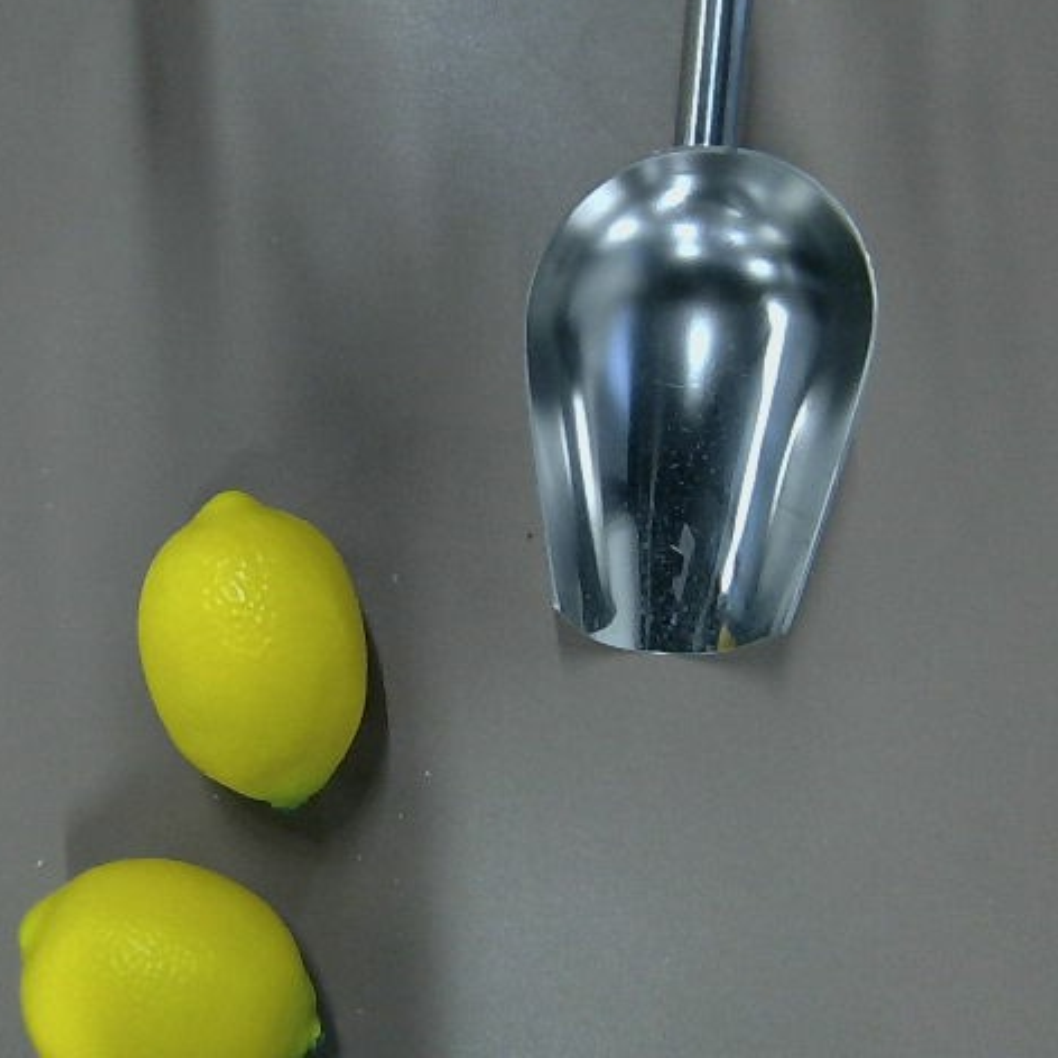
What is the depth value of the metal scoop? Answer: 29.3 cm
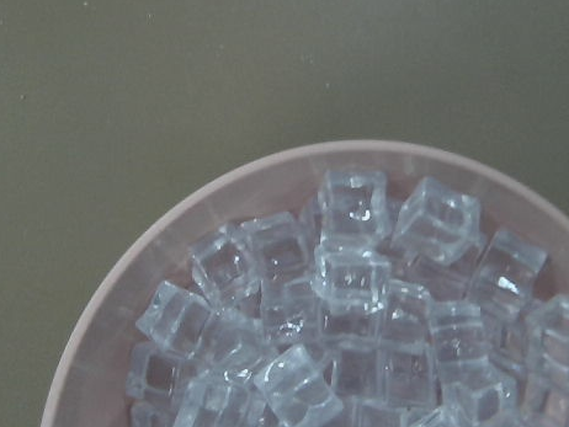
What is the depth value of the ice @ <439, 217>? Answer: 20.7 cm
